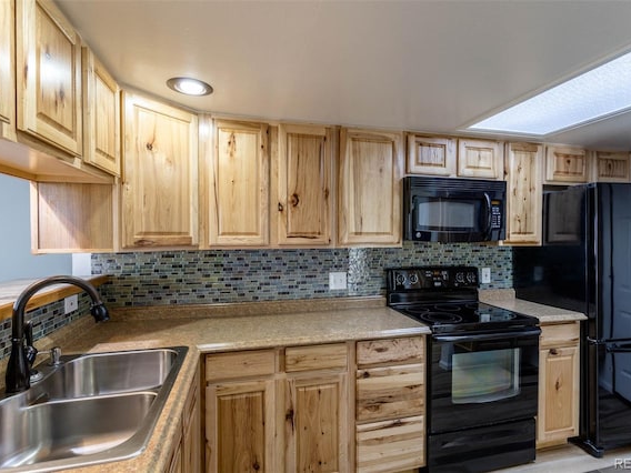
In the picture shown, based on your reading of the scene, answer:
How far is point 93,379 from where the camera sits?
1.46 m

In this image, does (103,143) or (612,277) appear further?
(612,277)

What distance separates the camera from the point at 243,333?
5.86 feet

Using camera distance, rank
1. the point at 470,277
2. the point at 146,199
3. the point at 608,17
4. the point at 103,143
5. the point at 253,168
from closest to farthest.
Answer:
the point at 608,17 < the point at 103,143 < the point at 146,199 < the point at 253,168 < the point at 470,277

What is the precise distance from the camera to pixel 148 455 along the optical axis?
83cm

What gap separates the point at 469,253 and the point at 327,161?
1.39 m

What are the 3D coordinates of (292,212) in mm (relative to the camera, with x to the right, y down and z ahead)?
(-134, -146, 2025)

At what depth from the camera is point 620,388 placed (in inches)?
80.4

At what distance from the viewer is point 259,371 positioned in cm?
170

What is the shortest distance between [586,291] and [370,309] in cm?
141

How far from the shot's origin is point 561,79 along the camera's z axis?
140 centimetres

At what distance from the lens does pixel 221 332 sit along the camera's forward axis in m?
1.81

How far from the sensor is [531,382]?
200 cm

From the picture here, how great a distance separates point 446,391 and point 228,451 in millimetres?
1216

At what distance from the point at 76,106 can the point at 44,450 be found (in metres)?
1.16

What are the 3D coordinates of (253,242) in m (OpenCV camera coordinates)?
(-0.36, 0.04, 1.98)

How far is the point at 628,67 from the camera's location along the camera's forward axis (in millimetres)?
1320

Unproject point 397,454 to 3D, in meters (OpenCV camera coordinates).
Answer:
(0.46, 1.23, 1.83)

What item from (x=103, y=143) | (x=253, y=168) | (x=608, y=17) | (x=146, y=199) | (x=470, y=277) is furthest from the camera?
(x=470, y=277)

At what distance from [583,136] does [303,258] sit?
2090 mm

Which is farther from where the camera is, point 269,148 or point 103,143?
point 269,148

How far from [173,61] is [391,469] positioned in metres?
2.30
